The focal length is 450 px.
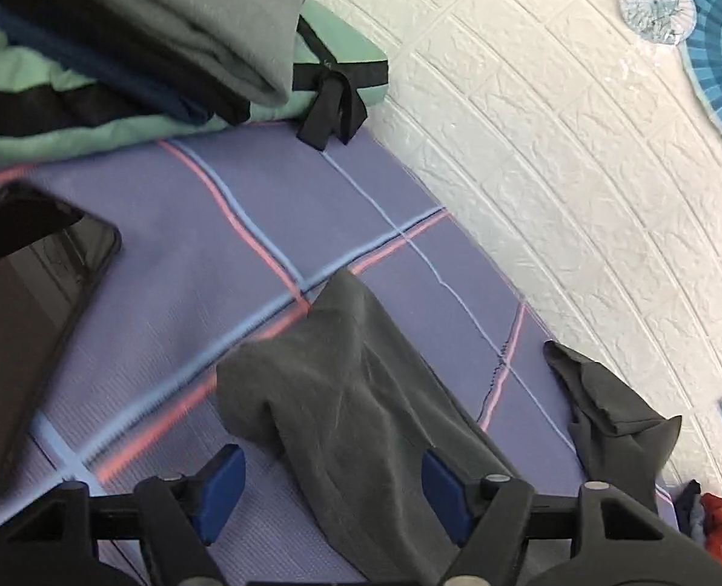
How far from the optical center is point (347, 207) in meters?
0.373

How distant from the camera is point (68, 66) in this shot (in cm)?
19.4

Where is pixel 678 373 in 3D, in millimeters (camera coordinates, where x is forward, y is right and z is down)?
(555, 487, 105)

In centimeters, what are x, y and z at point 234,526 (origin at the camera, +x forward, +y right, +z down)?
(15.4, -4.9, 9.0)

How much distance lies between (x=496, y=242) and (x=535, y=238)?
0.185ft

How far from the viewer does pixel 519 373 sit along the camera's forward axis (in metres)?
0.407

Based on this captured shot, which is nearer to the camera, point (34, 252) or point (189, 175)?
point (34, 252)

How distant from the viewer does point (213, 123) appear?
0.296 metres

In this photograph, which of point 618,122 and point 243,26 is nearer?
point 243,26

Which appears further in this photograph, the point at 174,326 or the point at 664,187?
the point at 664,187

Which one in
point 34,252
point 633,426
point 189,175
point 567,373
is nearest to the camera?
point 34,252

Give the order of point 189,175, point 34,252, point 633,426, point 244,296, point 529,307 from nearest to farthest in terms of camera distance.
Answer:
point 34,252 < point 244,296 < point 189,175 < point 633,426 < point 529,307

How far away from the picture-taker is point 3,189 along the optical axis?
16.6cm

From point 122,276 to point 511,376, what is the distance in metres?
0.330

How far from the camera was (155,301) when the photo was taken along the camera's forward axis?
195mm

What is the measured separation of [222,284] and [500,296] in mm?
348

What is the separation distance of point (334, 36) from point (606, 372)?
1.575 feet

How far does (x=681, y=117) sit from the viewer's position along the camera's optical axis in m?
0.443

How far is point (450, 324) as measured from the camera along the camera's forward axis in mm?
367

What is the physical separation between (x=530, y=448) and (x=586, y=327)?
1.074 ft

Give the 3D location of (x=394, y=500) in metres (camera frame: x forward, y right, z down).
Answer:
(0.181, 0.016, 0.090)

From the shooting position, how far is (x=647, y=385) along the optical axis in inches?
22.96

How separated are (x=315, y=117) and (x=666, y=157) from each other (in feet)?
1.463
